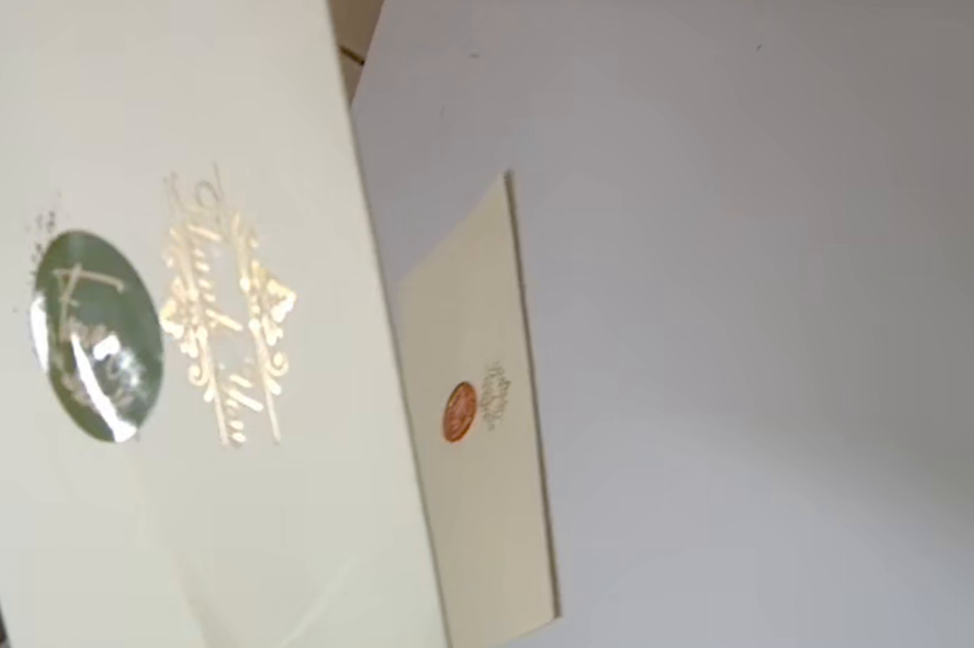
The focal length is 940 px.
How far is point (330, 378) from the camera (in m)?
0.119
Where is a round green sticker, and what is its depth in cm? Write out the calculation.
Pixel: (97, 317)
Endpoints: (96, 236), (96, 438)
Size in the image = 438 - 236 = 202 px
Physical size ≈ 3.1 cm
Distance from the camera = focal length · physical size / size in the image = 940 · 3.1 / 202 = 14.4 cm
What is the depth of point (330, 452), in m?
0.121
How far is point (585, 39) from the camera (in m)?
0.447
